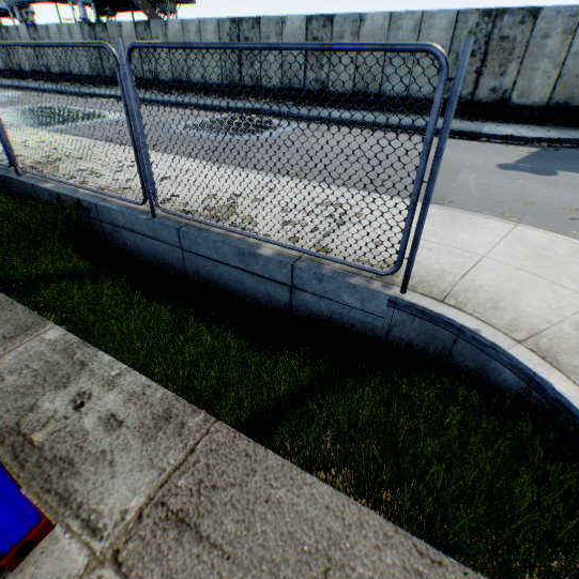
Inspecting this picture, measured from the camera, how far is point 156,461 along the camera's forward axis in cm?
213

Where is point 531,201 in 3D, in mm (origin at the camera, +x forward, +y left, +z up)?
(6631, -4600, 1678)

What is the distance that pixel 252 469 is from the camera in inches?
83.1

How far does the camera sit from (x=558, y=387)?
2.71 m

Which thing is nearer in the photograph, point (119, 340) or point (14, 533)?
point (14, 533)

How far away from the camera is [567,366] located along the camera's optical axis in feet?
9.50

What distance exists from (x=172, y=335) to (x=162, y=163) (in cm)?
514

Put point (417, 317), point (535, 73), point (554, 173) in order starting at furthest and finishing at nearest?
point (535, 73) → point (554, 173) → point (417, 317)

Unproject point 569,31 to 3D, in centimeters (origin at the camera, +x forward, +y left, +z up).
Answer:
(1124, -911, 840)

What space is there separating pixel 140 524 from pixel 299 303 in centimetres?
290

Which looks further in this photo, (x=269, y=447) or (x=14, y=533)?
(x=269, y=447)

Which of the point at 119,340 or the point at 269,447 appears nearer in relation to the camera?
the point at 269,447

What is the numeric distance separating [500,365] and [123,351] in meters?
3.68

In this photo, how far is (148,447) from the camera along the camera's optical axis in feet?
7.20

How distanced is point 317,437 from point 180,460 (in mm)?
1091

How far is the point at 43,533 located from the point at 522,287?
455 centimetres

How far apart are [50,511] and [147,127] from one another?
12.8m

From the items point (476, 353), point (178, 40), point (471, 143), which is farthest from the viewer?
point (178, 40)

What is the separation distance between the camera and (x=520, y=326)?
329cm

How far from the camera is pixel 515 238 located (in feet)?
15.9

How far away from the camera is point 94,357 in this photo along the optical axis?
280 cm

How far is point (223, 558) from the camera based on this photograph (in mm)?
1745

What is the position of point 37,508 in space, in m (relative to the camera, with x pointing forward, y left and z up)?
(1.78, 1.32, -1.15)
